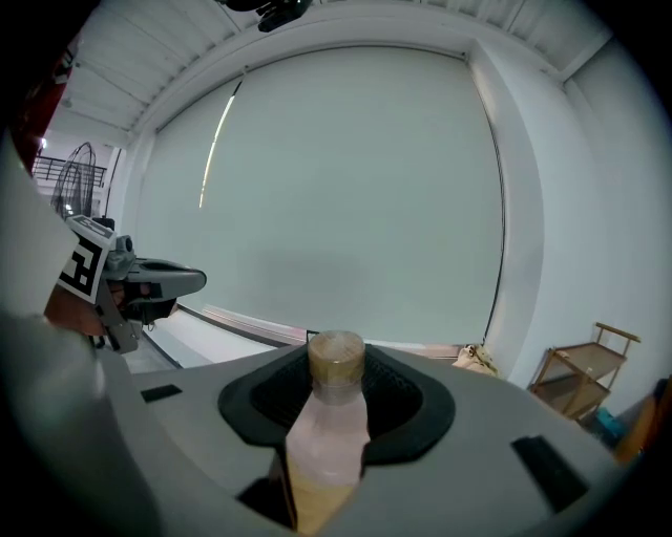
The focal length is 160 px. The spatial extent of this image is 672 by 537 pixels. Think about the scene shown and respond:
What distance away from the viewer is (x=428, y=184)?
58.4 cm

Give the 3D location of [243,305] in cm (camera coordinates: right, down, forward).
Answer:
(-53.5, 22.8, 81.0)

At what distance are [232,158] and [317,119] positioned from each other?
55.3cm

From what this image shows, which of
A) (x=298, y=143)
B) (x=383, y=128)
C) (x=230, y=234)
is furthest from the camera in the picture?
(x=230, y=234)

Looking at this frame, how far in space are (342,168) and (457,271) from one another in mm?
680

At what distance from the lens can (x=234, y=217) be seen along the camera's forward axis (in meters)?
0.769

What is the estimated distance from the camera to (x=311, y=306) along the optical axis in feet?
2.400

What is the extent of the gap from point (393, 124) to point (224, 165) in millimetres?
985

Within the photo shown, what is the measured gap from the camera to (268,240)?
29.10 inches

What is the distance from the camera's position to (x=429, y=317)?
2.083ft

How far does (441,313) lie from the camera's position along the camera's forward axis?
62.4 centimetres

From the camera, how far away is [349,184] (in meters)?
0.645

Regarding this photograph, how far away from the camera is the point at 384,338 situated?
680 mm

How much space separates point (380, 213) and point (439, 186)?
0.971 ft

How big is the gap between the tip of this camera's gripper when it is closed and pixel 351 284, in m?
0.586

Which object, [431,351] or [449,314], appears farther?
[431,351]

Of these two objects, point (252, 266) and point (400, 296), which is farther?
point (252, 266)

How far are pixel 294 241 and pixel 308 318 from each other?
37.2 centimetres

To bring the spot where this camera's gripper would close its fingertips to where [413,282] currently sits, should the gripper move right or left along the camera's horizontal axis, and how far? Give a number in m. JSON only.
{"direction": "right", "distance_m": 0.332}

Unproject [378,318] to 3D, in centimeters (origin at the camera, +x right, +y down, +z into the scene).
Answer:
(18.5, 23.6, 67.8)

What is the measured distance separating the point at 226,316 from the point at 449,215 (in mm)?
1515

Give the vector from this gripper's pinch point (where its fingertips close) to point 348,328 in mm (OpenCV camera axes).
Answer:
(58, 242, 603)

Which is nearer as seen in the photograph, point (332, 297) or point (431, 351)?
point (332, 297)

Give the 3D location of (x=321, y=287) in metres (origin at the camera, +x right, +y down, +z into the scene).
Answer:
(-0.070, 0.101, 0.713)

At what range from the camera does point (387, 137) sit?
1.936 feet

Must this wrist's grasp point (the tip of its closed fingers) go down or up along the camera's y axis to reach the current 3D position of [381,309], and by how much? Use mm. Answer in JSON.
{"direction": "down", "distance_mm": 143}

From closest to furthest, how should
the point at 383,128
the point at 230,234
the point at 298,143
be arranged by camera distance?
1. the point at 383,128
2. the point at 298,143
3. the point at 230,234
